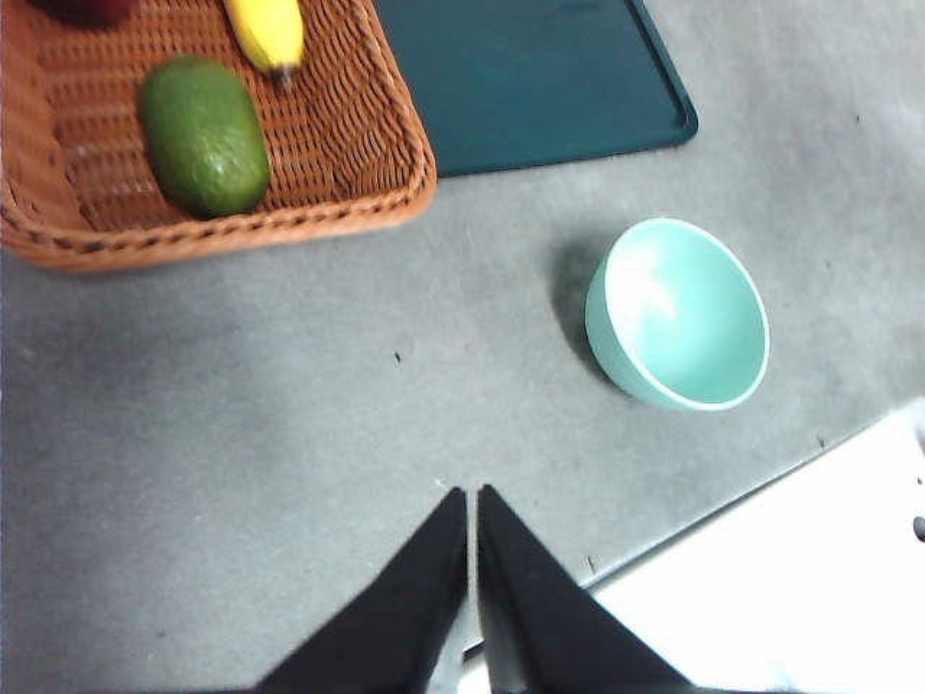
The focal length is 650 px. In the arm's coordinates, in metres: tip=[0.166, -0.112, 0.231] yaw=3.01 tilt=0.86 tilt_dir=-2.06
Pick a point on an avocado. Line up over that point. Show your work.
Avocado: at (204, 133)
Spot straight below the gripper: (304, 593)
Error right in the image ≈ -0.074 m
Error up in the image ≈ 0.183 m
Image right, in the arm's axes = (cos(yaw), sin(yaw)) = (cos(3.01), sin(3.01)) = (-0.991, 0.131)
Image up, in the arm's axes = (-sin(yaw), cos(yaw)) = (-0.131, -0.991)
Move = error right × image right + error up × image up = -0.074 × (-0.991, 0.131) + 0.183 × (-0.131, -0.991) = (0.049, -0.191) m
Target = tip + move = (0.166, -0.112) + (0.049, -0.191) = (0.215, -0.303) m
Distance to move = √(0.049² + (-0.191)²) = 0.197 m
Lined up before moving (within 0.02 m)? 0.197 ≥ 0.02, so no
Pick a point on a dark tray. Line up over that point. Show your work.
Dark tray: at (528, 80)
Spot straight below the gripper: (304, 593)
Error right in the image ≈ 0.120 m
Error up in the image ≈ 0.347 m
Image right, in the arm's axes = (cos(yaw), sin(yaw)) = (cos(3.01), sin(3.01)) = (-0.991, 0.131)
Image up, in the arm's axes = (-sin(yaw), cos(yaw)) = (-0.131, -0.991)
Move = error right × image right + error up × image up = 0.120 × (-0.991, 0.131) + 0.347 × (-0.131, -0.991) = (-0.164, -0.328) m
Target = tip + move = (0.166, -0.112) + (-0.164, -0.328) = (0.002, -0.440) m
Distance to move = √((-0.164)² + (-0.328)²) = 0.367 m
Lined up before moving (within 0.02 m)? 0.367 ≥ 0.02, so no
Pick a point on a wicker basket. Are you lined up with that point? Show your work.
Wicker basket: at (379, 187)
Spot straight below the gripper: (304, 593)
Error right in the image ≈ 0.010 m
Error up in the image ≈ 0.195 m
Image right, in the arm's axes = (cos(yaw), sin(yaw)) = (cos(3.01), sin(3.01)) = (-0.991, 0.131)
Image up, in the arm's axes = (-sin(yaw), cos(yaw)) = (-0.131, -0.991)
Move = error right × image right + error up × image up = 0.010 × (-0.991, 0.131) + 0.195 × (-0.131, -0.991) = (-0.035, -0.192) m
Target = tip + move = (0.166, -0.112) + (-0.035, -0.192) = (0.131, -0.304) m
Distance to move = √((-0.035)² + (-0.192)²) = 0.195 m
Lined up (within 0.02 m)? 0.195 ≥ 0.02, so no
